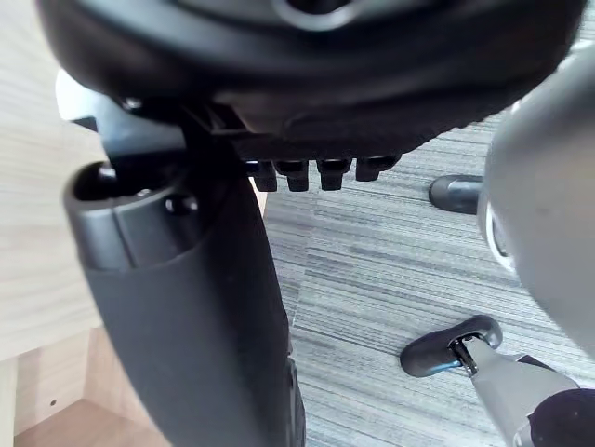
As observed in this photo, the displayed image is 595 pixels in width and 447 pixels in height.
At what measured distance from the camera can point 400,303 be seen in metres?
0.576

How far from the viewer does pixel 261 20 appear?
0.038m

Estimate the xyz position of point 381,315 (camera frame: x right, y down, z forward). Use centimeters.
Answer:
(16.2, 18.3, 58.6)

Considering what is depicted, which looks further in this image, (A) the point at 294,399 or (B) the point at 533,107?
(B) the point at 533,107

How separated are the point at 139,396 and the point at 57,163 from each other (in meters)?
0.222

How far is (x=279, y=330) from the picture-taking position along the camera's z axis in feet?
0.252

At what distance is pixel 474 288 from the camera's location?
54.3cm

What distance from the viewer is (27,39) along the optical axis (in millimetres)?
184

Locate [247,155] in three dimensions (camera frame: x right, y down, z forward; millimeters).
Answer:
(-14, -18, 72)

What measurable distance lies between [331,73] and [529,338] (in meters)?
0.677

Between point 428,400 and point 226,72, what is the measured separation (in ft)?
2.278

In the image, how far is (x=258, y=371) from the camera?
0.219 feet

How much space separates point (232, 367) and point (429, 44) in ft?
0.229

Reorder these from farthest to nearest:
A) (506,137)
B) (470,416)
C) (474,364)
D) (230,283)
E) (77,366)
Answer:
(77,366), (470,416), (474,364), (506,137), (230,283)

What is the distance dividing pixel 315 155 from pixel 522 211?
0.492 feet

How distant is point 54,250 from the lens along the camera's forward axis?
21.4cm

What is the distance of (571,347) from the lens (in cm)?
50.7

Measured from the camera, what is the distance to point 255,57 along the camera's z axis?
0.041 m

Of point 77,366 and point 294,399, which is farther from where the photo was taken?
point 77,366

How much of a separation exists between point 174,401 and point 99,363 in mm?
802

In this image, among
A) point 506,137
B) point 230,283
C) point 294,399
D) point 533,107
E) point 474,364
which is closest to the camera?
point 230,283

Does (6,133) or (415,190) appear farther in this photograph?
(415,190)

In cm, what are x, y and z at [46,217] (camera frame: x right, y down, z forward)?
(-19.2, -0.7, 20.8)
